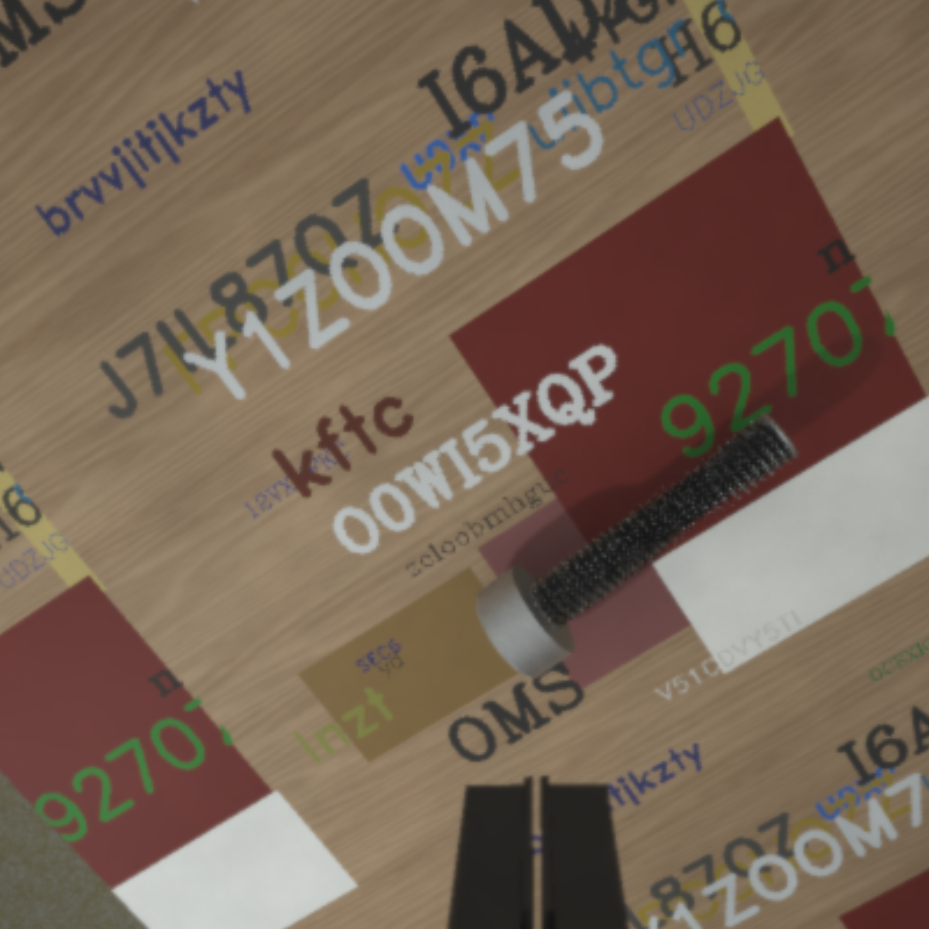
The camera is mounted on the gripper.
**Question:** Looking at this frame, should the TCP go left to align with the spot at (175, 746)? Reply YES or NO.
**Answer:** YES.

**Question:** Hey, is the hand aimed at the bolt at (549, 605) to within about 2.7 centimetres? Reply YES or NO.
**Answer:** NO.

**Question:** how far till the fingertips are even with the spot at (175, 746)
Use centimetres. Reply in plain English.
**Answer:** To be level with the spot at (175, 746), the gripper must still advance 19.5 centimetres.

**Question:** The bolt at (549, 605) — how far ahead of the fingertips along the approach axis, in centimetres? Reply in plain English.
**Answer:** Looking down the gripper's axis, the fingertips are behind the bolt at (549, 605) by 17.1 centimetres.

